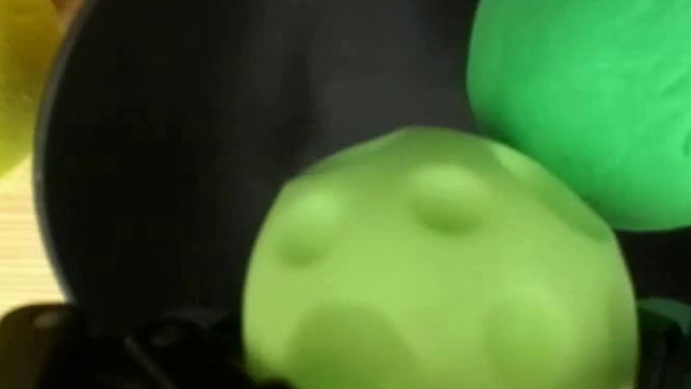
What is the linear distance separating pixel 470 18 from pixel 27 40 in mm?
95

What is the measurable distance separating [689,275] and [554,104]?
9.8 centimetres

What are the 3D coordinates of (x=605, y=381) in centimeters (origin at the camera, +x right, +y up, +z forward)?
(3.8, -2.8, 11.4)

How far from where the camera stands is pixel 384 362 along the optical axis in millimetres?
108

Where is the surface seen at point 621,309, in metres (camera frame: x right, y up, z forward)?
(0.042, -0.018, 0.118)

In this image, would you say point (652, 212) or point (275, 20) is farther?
point (275, 20)

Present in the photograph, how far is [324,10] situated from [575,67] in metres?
0.07

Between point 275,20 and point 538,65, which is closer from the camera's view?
point 538,65

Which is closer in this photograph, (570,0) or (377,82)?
(570,0)

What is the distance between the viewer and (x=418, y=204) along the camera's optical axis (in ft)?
0.39

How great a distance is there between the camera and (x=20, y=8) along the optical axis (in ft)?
0.50

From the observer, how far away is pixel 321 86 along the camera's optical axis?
7.44 inches

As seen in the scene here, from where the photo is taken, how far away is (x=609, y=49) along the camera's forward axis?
0.12 m

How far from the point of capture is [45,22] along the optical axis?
0.16 meters

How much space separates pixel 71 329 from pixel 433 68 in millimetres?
106

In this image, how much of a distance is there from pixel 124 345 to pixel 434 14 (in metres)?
0.10

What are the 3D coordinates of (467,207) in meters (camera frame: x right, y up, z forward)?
(0.018, -0.002, 0.118)

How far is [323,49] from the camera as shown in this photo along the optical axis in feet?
0.60

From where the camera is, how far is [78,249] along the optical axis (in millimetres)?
151

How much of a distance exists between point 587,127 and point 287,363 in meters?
0.06

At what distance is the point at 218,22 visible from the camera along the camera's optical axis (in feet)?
0.54
